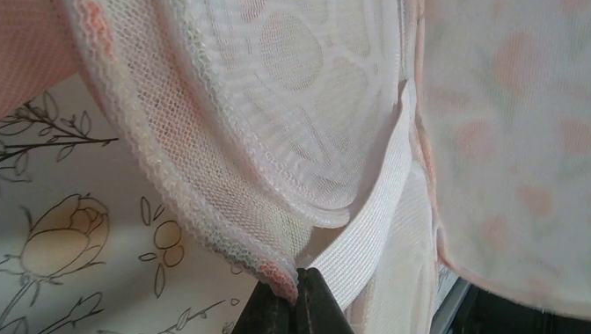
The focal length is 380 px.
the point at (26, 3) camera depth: 2.5 in
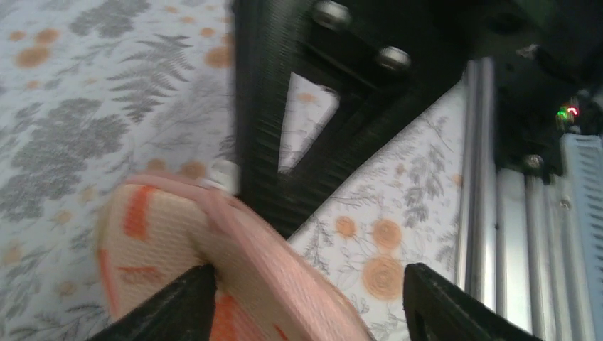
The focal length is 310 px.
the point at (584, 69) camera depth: 11.0 in
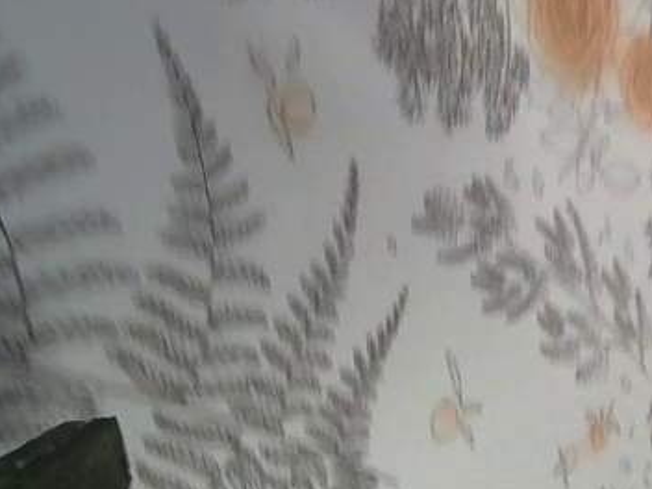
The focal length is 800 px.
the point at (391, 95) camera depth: 6.0 in
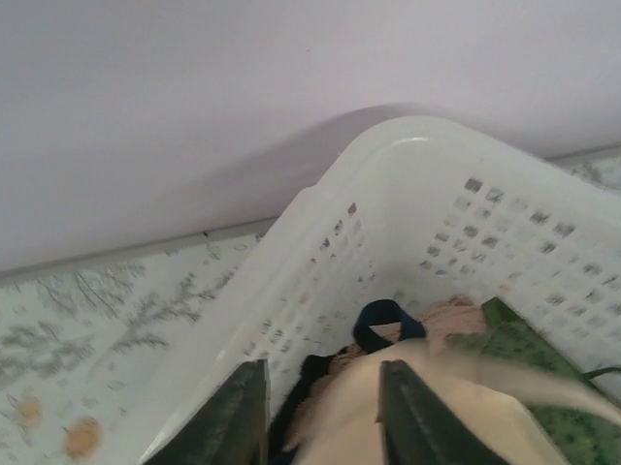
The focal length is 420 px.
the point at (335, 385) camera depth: 7.0 in
